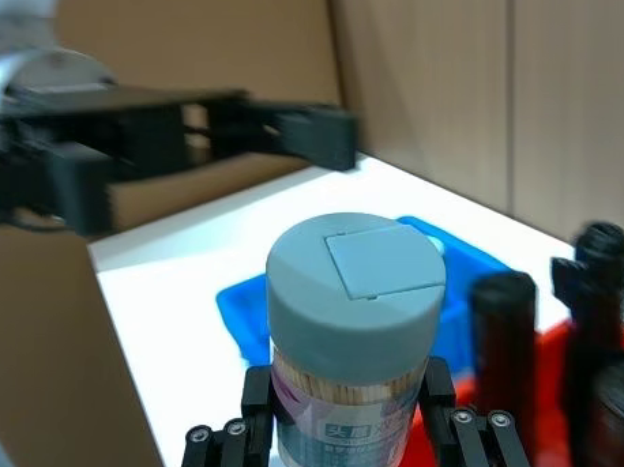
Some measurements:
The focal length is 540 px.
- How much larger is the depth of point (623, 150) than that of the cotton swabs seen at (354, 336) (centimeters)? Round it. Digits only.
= 40
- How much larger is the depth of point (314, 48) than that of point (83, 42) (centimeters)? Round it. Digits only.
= 15
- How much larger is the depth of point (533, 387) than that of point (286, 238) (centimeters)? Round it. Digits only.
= 19
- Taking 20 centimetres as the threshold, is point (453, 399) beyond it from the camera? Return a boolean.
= False
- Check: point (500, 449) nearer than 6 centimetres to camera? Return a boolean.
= False
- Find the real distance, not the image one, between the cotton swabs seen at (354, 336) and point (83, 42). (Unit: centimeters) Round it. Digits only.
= 77
